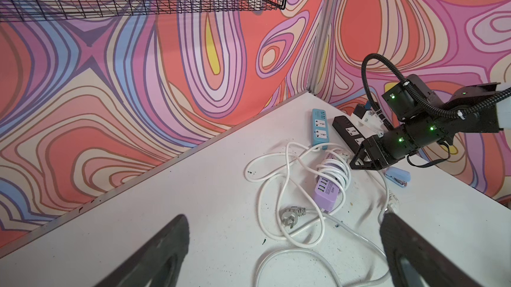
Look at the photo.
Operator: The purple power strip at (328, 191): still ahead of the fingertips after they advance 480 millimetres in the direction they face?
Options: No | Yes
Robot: No
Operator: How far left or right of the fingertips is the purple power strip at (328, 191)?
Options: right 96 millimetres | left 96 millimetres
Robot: right 96 millimetres
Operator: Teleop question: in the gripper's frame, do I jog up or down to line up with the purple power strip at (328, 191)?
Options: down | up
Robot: down
